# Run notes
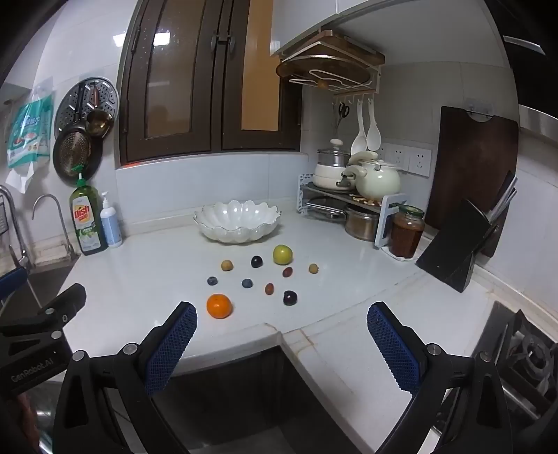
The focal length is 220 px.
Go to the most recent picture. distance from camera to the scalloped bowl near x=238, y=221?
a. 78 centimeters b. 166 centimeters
a.
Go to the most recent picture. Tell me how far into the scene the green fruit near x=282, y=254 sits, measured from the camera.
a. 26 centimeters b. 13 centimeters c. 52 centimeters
c.
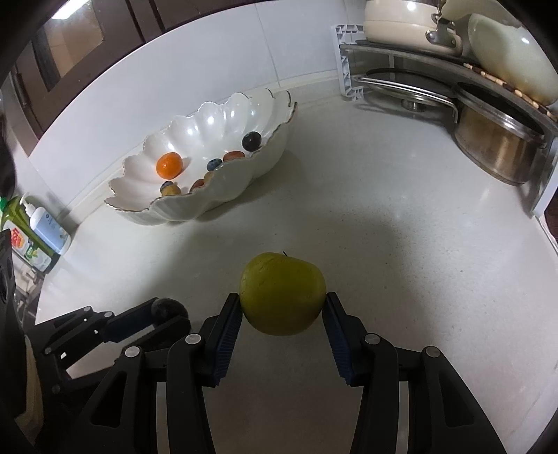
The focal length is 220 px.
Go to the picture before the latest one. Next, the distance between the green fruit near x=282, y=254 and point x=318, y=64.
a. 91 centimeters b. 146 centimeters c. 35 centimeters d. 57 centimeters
d.
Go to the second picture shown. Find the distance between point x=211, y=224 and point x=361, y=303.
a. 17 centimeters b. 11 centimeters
a.
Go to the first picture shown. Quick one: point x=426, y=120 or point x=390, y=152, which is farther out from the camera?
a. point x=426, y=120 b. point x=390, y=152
b.
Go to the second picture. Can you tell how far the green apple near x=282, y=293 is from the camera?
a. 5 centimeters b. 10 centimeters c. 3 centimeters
b.
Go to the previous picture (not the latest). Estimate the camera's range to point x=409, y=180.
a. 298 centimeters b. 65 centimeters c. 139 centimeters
b.
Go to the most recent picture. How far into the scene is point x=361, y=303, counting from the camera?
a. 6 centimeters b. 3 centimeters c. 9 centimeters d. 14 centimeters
d.
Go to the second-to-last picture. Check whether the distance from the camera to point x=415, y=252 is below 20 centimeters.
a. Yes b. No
b.
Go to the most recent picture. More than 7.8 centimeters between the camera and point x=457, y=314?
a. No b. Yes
b.
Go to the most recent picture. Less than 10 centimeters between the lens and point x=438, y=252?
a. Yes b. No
b.
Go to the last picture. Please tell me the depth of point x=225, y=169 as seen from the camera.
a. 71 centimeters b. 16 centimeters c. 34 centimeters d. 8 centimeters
b.
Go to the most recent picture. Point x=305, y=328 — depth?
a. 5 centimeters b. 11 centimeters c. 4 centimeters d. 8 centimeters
b.
